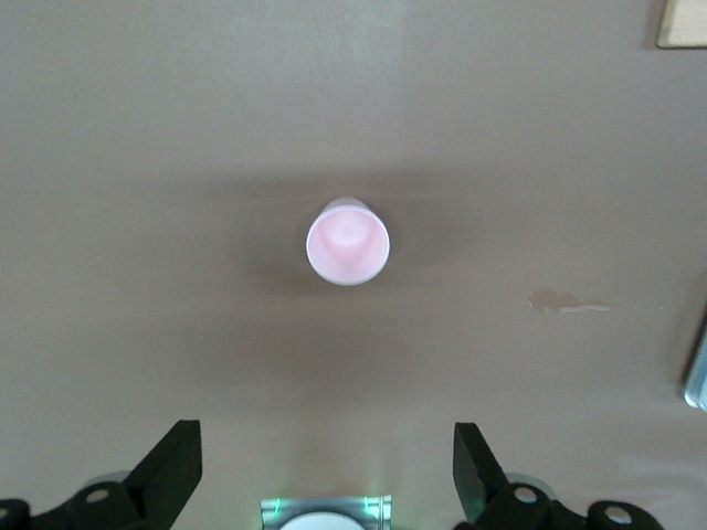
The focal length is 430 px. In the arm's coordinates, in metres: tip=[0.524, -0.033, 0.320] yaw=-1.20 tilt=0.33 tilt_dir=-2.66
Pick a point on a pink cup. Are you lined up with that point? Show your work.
Pink cup: pixel (347, 237)
Where the gripper would land: (334, 209)
Offset right in the image ≈ 0.012 m
Offset up in the image ≈ -0.037 m
Image right, in the arm's axes = (cos(yaw), sin(yaw)) = (cos(-1.20), sin(-1.20)) = (0.362, -0.932)
Image up, in the arm's axes = (-sin(yaw), cos(yaw)) = (0.932, 0.362)
Move = offset right × image right + offset up × image up = 0.012 × (0.362, -0.932) + (-0.037) × (0.932, 0.362) = (-0.030, -0.025) m
Target = tip + move = (0.524, -0.033) + (-0.030, -0.025) = (0.494, -0.058) m
Length of the move = √((-0.030)² + (-0.025)²) = 0.039 m
Lined up (within 0.02 m)? 0.039 ≥ 0.02, so no
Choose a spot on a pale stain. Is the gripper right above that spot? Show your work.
Pale stain: pixel (546, 300)
Where the gripper would land: (334, 209)
Offset right in the image ≈ 0.255 m
Offset up in the image ≈ -0.130 m
Image right, in the arm's axes = (cos(yaw), sin(yaw)) = (cos(-1.20), sin(-1.20)) = (0.362, -0.932)
Image up, in the arm's axes = (-sin(yaw), cos(yaw)) = (0.932, 0.362)
Move = offset right × image right + offset up × image up = 0.255 × (0.362, -0.932) + (-0.130) × (0.932, 0.362) = (-0.029, -0.285) m
Target = tip + move = (0.524, -0.033) + (-0.029, -0.285) = (0.495, -0.318) m
Length of the move = √((-0.029)² + (-0.285)²) = 0.286 m
Lined up (within 0.02 m)? 0.286 ≥ 0.02, so no
